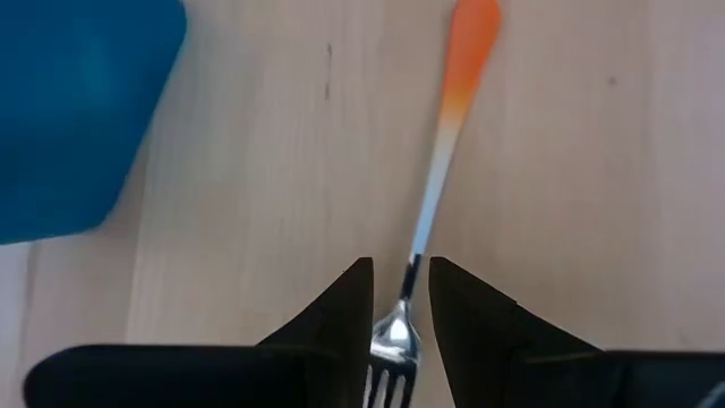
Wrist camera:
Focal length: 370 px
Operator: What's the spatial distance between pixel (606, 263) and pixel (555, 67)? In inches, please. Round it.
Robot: 3 in
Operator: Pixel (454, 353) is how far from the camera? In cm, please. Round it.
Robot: 8 cm
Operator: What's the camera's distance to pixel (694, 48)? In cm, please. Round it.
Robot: 12 cm
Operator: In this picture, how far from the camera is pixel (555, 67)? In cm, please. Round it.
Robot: 13 cm
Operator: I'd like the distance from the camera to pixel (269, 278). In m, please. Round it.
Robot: 0.14 m
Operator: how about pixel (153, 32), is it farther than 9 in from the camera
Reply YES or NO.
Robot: NO
